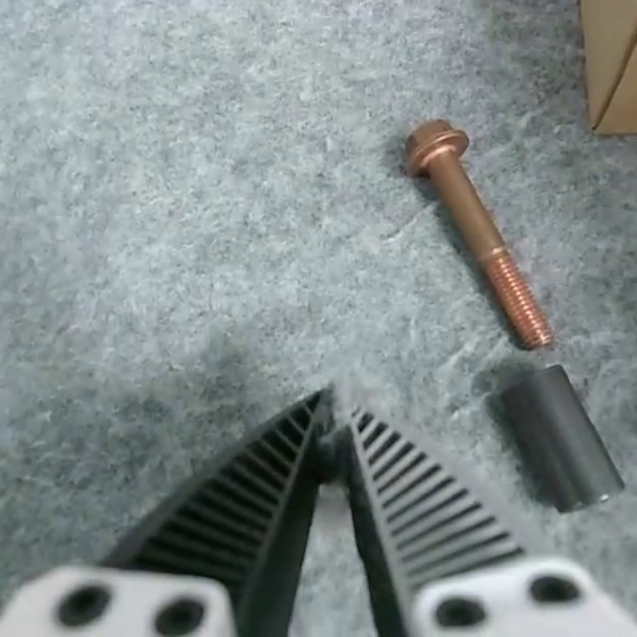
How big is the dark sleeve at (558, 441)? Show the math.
Actual span: about 3.4 cm
Endpoints: (524, 377), (592, 504)
Span in pixels = sqrt((592 - 524)^2 + (504 - 377)^2) = 144 px
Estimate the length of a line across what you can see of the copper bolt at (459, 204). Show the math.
Actual span: about 6.7 cm
Endpoints: (425, 124), (516, 335)
Span in pixels = sqrt((516 - 425)^2 + (335 - 124)^2) = 230 px
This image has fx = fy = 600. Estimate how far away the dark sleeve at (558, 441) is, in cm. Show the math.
Distance = focal length * actual span / span in pixels = 600 * 3.4 / 144 = 14.2 cm
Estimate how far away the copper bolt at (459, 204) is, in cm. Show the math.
Distance = focal length * actual span / span in pixels = 600 * 6.7 / 230 = 17.5 cm
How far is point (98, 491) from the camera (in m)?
0.165
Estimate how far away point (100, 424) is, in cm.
17.1
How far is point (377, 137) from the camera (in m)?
0.194
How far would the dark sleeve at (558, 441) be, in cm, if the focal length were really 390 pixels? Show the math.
Distance = focal length * actual span / span in pixels = 390 * 3.4 / 144 = 9.2 cm
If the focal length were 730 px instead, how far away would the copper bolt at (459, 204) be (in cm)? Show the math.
Distance = focal length * actual span / span in pixels = 730 * 6.7 / 230 = 21.3 cm
